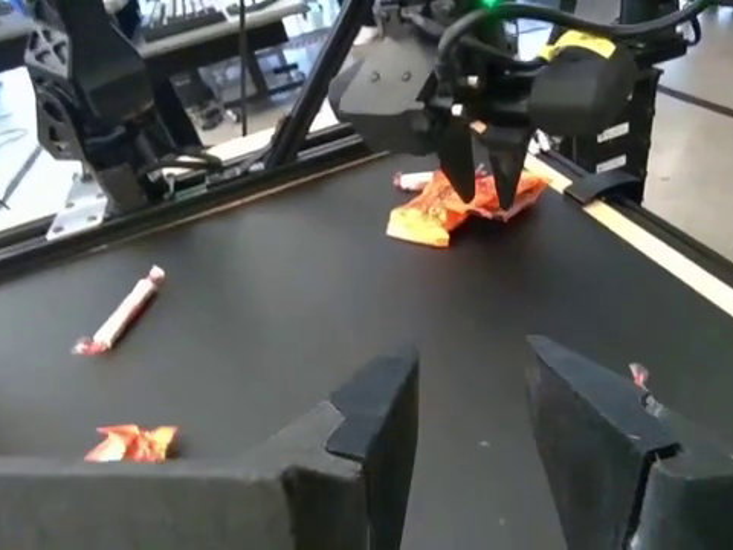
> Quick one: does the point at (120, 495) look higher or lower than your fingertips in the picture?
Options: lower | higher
lower
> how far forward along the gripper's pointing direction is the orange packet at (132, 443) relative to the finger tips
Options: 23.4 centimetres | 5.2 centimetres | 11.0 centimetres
11.0 centimetres
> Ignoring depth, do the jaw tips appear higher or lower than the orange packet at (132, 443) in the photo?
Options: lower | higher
higher
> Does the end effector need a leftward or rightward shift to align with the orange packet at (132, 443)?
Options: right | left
left
